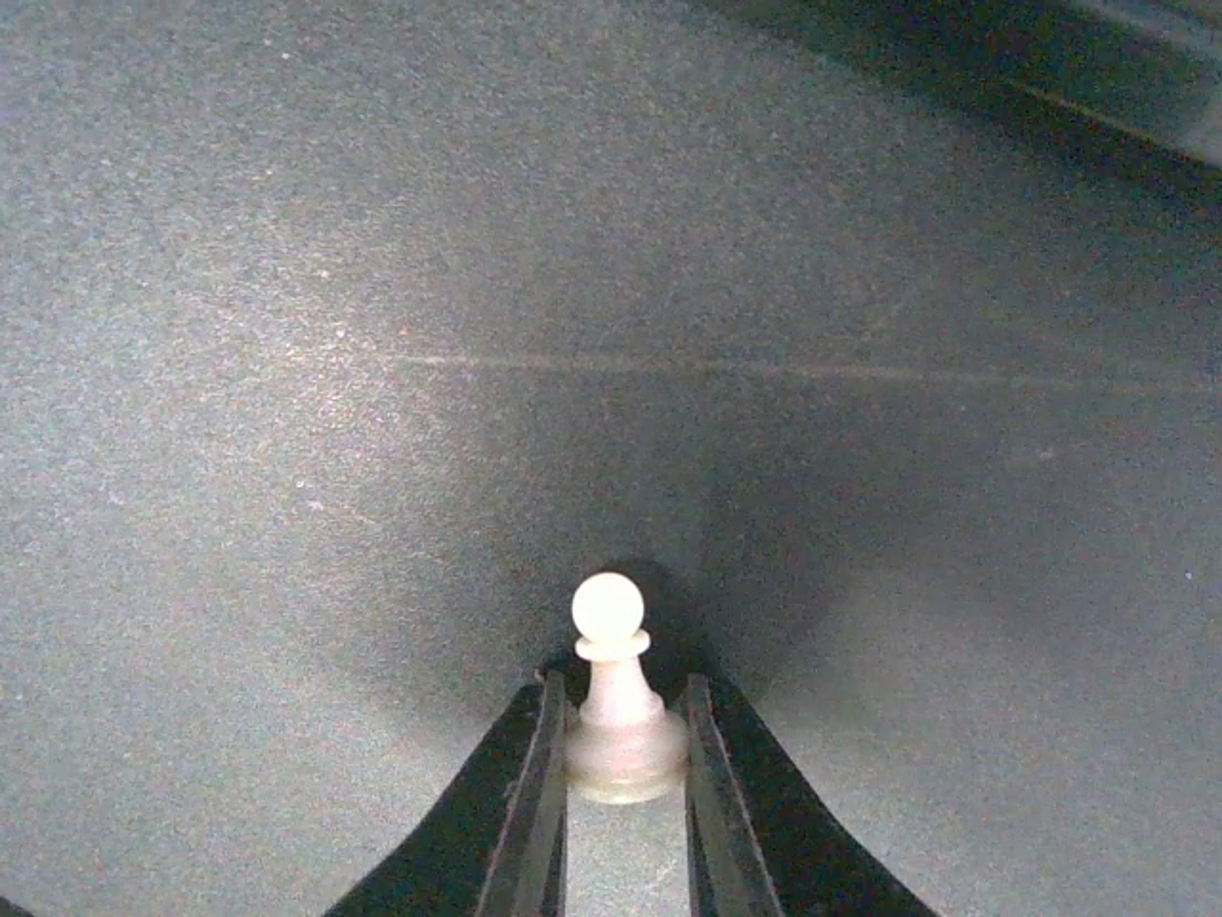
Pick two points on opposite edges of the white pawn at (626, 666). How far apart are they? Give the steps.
True size: about 2.6 cm
Edge pixels: (626, 577), (626, 803)
Size in pixels = 803 - 577 = 226 px
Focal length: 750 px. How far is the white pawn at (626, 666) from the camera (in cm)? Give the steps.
Distance = focal length * true size / size in pixels = 750 * 2.6 / 226 = 8.6 cm
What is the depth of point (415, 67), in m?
0.071
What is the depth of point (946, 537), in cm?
8.4
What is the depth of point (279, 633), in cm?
9.4
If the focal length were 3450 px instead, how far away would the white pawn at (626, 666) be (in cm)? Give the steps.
Distance = focal length * true size / size in pixels = 3450 * 2.6 / 226 = 39.7 cm
